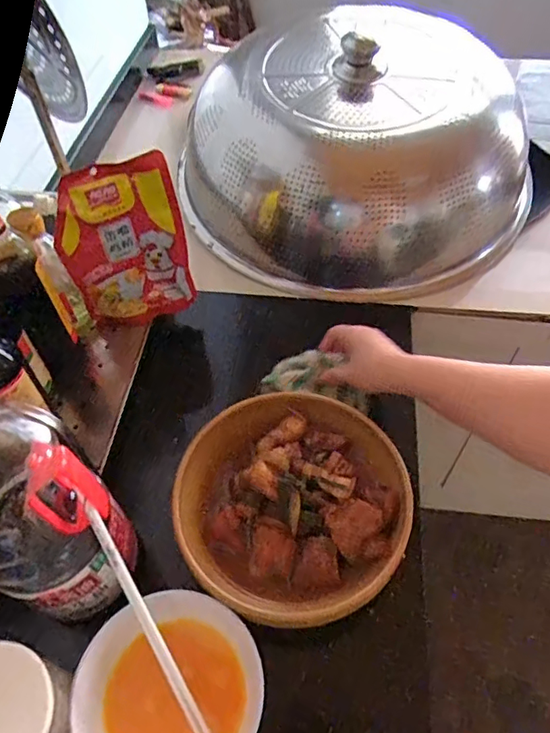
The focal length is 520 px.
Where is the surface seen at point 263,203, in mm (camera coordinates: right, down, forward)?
(-16, -231, 745)

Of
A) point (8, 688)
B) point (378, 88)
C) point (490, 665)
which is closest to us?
point (8, 688)

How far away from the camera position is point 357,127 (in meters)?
0.708

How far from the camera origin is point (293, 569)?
1.587ft

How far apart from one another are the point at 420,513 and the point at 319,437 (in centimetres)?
94.9

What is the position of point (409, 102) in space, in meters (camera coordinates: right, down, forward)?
(0.194, -0.380, 0.761)

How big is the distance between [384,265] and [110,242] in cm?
37.3

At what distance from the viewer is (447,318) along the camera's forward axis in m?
0.752

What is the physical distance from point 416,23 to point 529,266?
0.425 m

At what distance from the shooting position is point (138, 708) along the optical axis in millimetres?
429

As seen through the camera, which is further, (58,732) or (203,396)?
(203,396)

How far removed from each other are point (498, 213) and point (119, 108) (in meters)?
0.836

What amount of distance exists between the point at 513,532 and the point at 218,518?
1077mm

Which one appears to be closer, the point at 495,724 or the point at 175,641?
the point at 175,641

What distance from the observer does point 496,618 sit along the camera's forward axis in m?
1.309

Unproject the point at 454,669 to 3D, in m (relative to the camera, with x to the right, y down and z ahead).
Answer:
(0.446, 0.754, 1.296)

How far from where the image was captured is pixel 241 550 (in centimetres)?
49.8

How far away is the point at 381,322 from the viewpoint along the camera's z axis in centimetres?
76.6

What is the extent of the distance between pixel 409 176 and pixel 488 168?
164mm

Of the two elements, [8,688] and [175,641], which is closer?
[8,688]

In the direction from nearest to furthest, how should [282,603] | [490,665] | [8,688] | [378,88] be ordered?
[8,688], [282,603], [378,88], [490,665]

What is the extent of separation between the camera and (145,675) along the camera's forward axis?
0.440 m

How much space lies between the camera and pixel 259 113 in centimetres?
73.2
